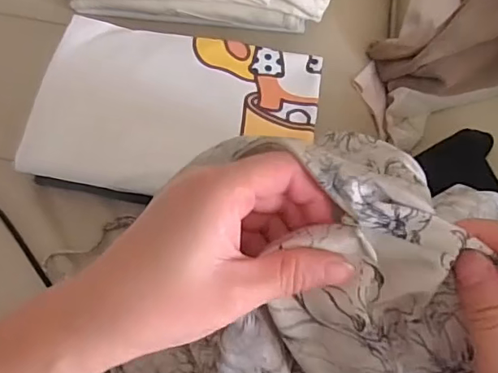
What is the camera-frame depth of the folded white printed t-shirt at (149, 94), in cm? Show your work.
Edges: (35, 94), (313, 138)
Real span across the view ≈ 25.3 cm
Apparent span = √((313 − 35)² + (138 − 94)²) = 281 px
Focal length ≈ 510 px
Distance from the camera = focal length × real span ÷ apparent span = 510 × 25.3 ÷ 281 = 45.9 cm
